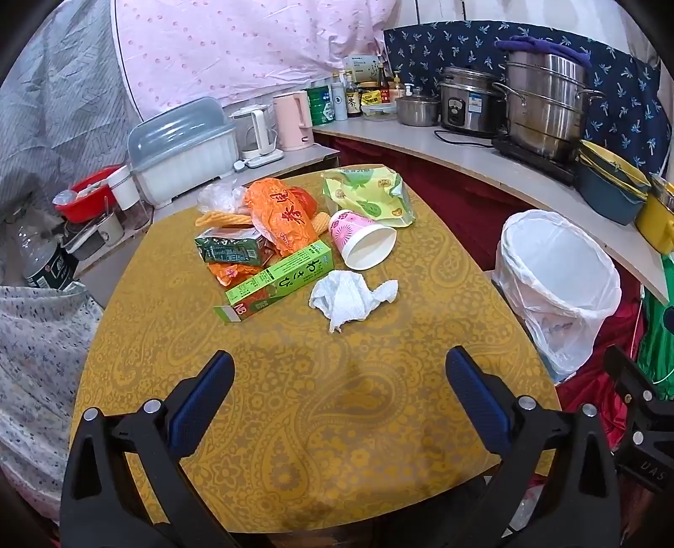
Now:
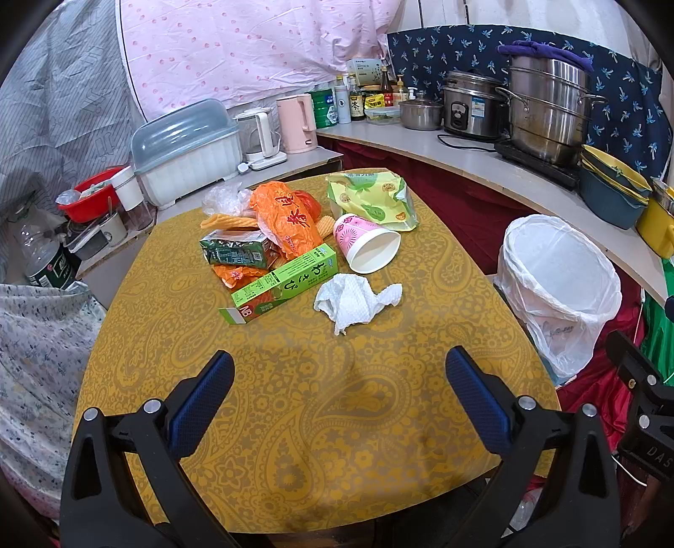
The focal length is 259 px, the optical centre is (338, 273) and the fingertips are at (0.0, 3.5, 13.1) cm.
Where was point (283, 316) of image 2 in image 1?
[279, 313]
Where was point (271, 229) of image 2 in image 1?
[266, 226]
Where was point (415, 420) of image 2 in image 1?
[412, 418]
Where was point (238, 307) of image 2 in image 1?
[233, 305]
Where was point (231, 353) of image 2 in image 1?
[228, 351]
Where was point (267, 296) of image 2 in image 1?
[262, 294]
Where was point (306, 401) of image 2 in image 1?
[301, 399]
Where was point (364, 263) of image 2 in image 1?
[359, 260]
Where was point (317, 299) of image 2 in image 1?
[313, 296]
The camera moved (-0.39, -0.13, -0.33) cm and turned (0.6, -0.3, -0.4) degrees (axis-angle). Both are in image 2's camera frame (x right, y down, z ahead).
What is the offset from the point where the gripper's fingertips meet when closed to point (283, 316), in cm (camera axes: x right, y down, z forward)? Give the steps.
Match in image 1: (279, 313)
Lens distortion: small
Without the rotation = (279, 313) rotated by (-0.6, 0.3, 0.4) degrees = (280, 315)
Parallax in x = 280 − 283 = -3 px, too small to triangulate
Depth by eye ≈ 32.6 cm
Right of the camera ≈ -7.0 cm
Down from the camera ≈ 5.6 cm
From the fingertips = (right, down, depth) − fingertips = (-7.0, 5.6, 32.6) − (0.0, 3.5, 13.1) = (-7.0, 2.1, 19.5) cm
Between the fingers? no
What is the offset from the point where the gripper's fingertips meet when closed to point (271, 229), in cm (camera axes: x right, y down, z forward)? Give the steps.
Match in image 1: (266, 226)
Lens distortion: small
Without the rotation = (266, 226) rotated by (-0.6, 0.3, 0.4) degrees = (268, 228)
Parallax in x = 268 − 271 = -3 px, too small to triangulate
Depth by eye ≈ 34.5 cm
Right of the camera ≈ -9.1 cm
Down from the camera ≈ -6.0 cm
From the fingertips = (right, down, depth) − fingertips = (-9.1, -6.0, 34.5) − (0.0, 3.5, 13.1) = (-9.1, -9.5, 21.4) cm
Between the fingers? no
